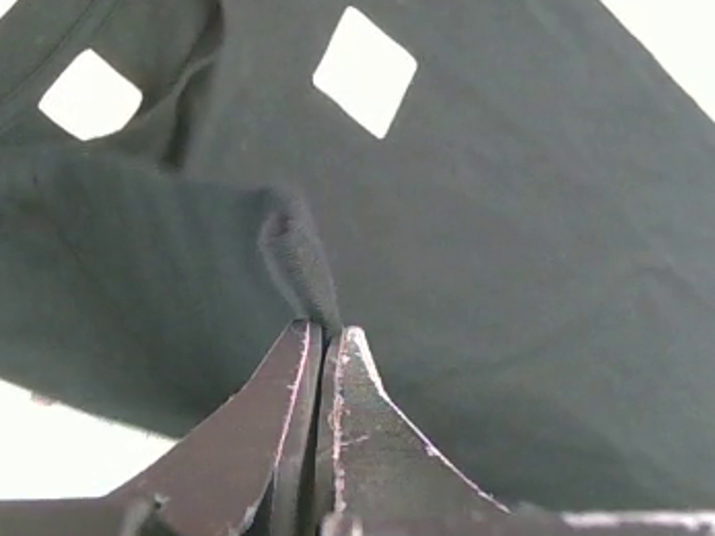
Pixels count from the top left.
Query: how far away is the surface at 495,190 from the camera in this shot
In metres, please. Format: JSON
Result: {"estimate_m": 0.462}
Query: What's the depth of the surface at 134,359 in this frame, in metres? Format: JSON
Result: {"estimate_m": 0.327}
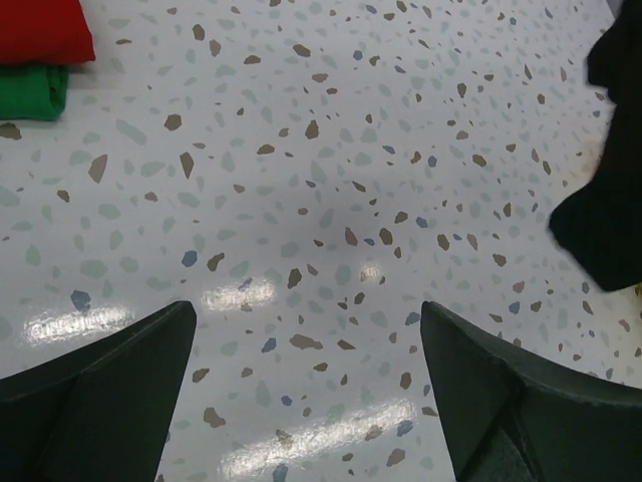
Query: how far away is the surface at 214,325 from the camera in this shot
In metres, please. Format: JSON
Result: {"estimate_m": 0.334}
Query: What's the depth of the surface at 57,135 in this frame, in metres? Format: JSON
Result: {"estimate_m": 0.334}
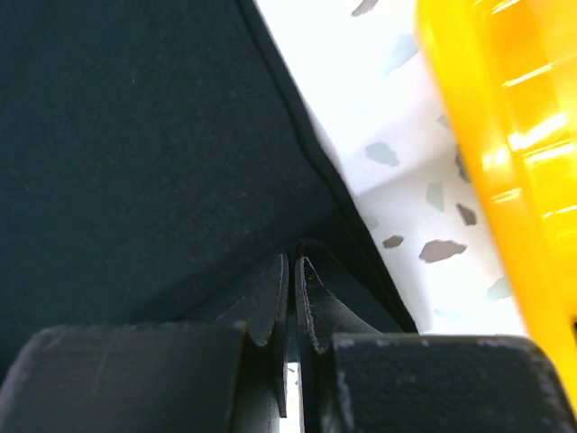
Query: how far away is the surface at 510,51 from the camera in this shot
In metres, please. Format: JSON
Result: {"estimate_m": 0.125}
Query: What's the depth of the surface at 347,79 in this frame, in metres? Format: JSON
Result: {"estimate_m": 0.149}
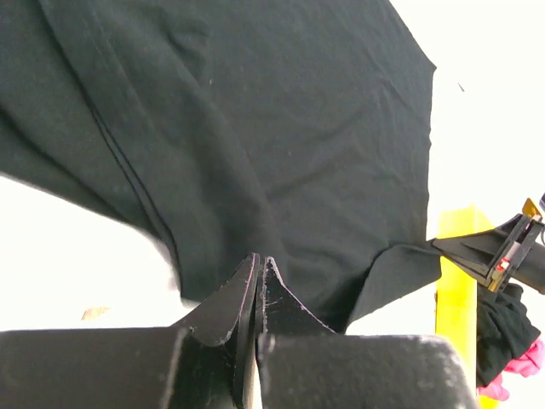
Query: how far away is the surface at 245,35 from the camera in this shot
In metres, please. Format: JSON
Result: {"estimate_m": 0.254}
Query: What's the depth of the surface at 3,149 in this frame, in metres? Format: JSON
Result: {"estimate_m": 0.139}
